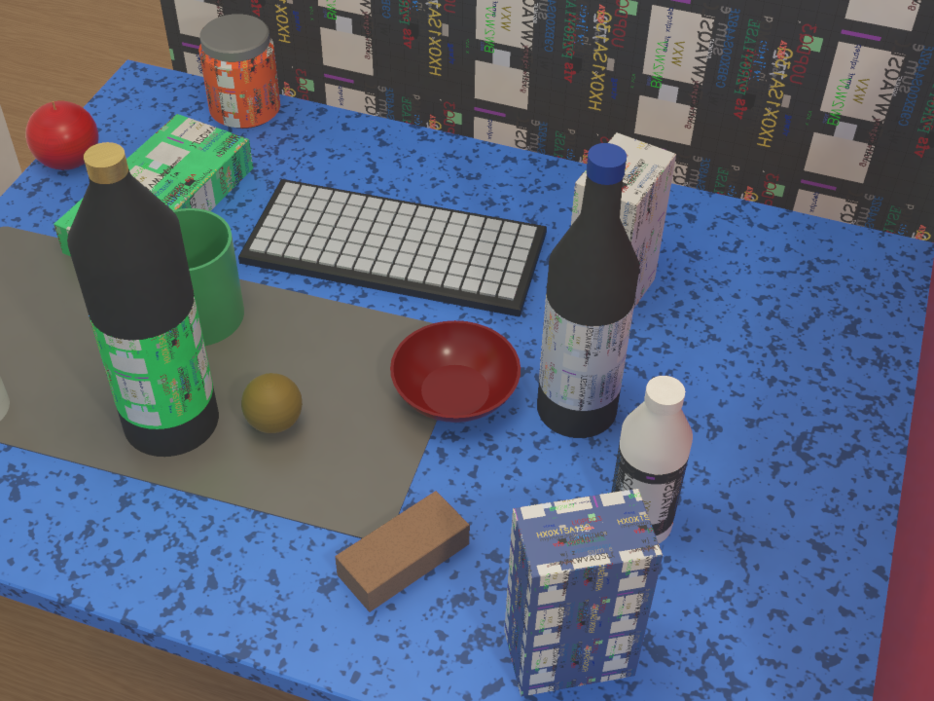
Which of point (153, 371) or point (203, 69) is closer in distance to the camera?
point (153, 371)

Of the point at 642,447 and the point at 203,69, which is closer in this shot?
the point at 642,447

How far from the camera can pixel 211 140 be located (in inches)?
54.21

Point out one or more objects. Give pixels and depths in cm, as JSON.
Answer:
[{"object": "bottle", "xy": [142, 309], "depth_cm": 99.6}]

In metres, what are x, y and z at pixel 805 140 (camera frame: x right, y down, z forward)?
(0.390, -0.242, 1.440)

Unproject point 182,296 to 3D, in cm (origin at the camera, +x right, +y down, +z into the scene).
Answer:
(-23.3, -4.4, 102.1)

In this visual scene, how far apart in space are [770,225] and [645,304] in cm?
19.2

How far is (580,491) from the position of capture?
43.95 inches

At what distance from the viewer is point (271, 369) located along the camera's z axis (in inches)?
47.53

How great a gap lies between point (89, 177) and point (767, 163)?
2.761 ft

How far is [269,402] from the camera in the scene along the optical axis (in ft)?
3.66

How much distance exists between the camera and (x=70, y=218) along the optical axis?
1.29 meters

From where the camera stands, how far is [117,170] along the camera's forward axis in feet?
3.06

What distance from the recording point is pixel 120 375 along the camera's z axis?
1.06 m

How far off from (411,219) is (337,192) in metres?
0.09

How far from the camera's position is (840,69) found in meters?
1.36

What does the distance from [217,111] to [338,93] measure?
222mm

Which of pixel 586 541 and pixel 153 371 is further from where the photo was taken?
pixel 153 371
